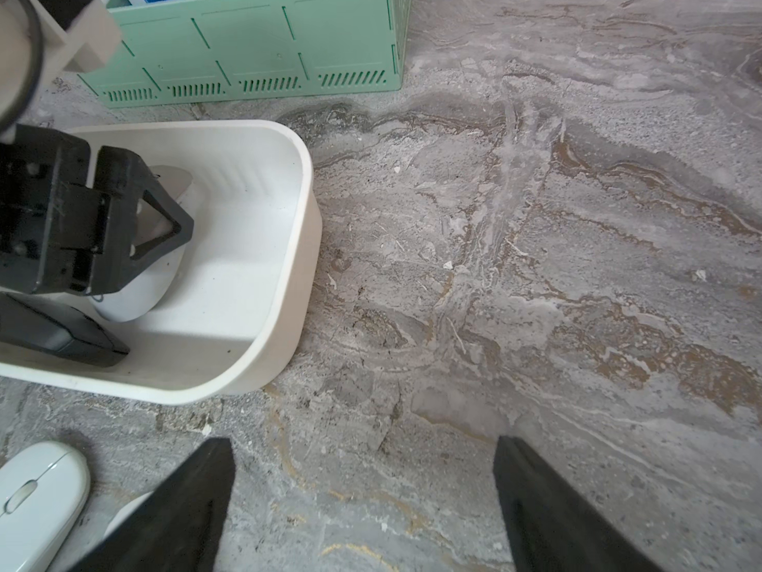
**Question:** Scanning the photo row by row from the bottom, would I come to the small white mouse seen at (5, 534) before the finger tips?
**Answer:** Yes.

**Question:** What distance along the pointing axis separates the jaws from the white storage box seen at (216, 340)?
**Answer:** 0.129 m.

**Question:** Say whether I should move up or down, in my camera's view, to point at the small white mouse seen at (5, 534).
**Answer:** Down.

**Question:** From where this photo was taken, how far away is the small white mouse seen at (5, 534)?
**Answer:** 0.191 m.

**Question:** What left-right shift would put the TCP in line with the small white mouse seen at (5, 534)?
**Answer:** Left by 0.200 m.

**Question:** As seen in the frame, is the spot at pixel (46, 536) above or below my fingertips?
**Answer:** Below.

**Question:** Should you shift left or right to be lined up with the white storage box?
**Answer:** Left.

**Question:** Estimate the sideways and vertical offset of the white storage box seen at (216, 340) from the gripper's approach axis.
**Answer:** Left by 0.107 m, down by 0.069 m.

